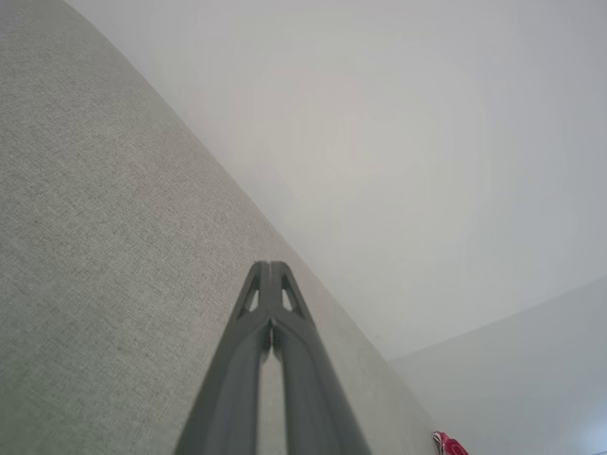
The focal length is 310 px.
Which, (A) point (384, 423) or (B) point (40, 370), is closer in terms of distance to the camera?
(B) point (40, 370)

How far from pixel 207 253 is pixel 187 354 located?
9.1 cm

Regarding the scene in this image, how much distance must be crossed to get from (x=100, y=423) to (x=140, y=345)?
4.3 centimetres

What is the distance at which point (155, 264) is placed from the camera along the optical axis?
21.5 centimetres

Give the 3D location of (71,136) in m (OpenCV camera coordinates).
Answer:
(-0.174, -0.068, 0.214)

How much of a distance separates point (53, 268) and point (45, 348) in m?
0.04

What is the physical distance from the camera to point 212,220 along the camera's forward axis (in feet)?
0.99

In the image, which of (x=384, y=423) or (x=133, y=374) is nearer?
(x=133, y=374)

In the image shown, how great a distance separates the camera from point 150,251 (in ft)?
0.71

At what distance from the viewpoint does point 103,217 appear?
0.650 ft

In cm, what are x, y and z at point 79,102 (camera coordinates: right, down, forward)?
(-19.1, -10.7, 24.2)

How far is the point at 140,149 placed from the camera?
27.0cm

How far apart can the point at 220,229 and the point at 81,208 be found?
13.4 cm

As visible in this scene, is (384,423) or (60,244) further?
(384,423)

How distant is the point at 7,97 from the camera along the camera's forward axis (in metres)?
0.19

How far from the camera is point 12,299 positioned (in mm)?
135

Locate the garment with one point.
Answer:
[447, 443]

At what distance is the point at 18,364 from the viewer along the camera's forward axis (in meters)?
0.13
